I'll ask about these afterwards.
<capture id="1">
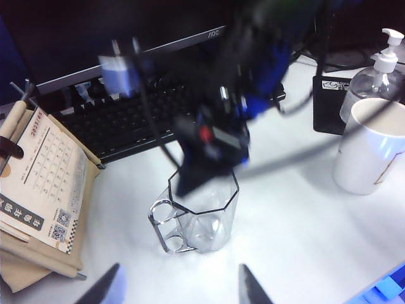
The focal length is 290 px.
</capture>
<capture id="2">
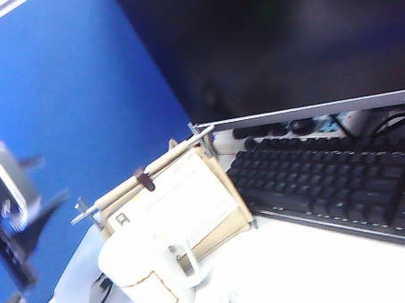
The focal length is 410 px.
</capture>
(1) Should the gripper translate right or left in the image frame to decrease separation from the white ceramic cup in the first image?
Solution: right
